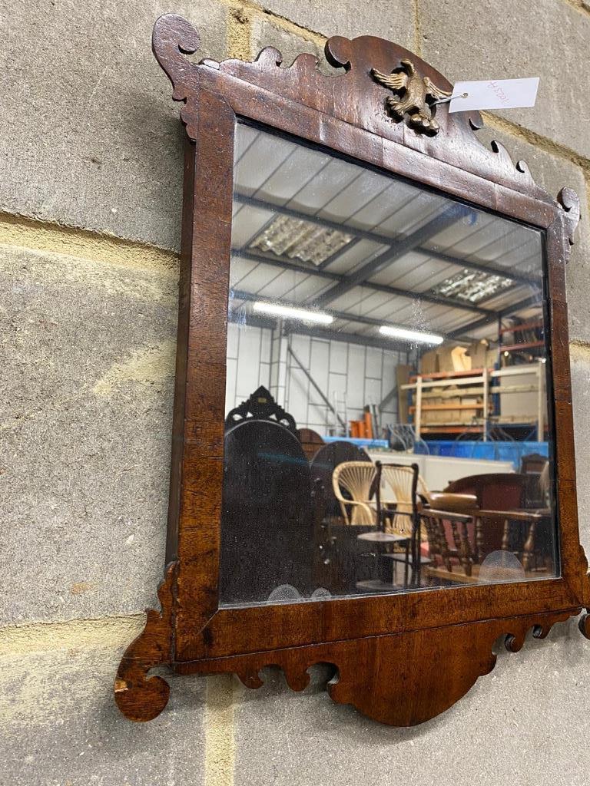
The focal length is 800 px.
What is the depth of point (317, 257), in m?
0.584
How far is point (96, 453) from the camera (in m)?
0.518
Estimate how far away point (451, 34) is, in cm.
72.6
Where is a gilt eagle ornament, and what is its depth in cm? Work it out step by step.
Position in the image: (412, 97)
Opposite edges: (376, 68), (438, 130)
Size in pixels = √((438 − 376)² + (130 − 68)²) = 88 px
Physical size ≈ 7.0 cm
Depth = focal length × physical size / size in pixels = 800 × 7.0 / 88 = 63.6 cm
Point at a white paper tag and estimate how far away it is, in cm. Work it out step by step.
Position in the image: (494, 94)
Opposite edges: (451, 98), (536, 90)
Size in pixels = √((536 − 451)² + (98 − 90)²) = 85 px
Physical size ≈ 7.0 cm
Depth = focal length × physical size / size in pixels = 800 × 7.0 / 85 = 65.9 cm
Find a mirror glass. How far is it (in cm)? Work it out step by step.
Position in the image: (378, 387)
Opposite edges: (342, 159), (409, 587)
Size in pixels = √((409 − 342)² + (587 − 159)²) = 433 px
Physical size ≈ 32.9 cm
Depth = focal length × physical size / size in pixels = 800 × 32.9 / 433 = 60.8 cm
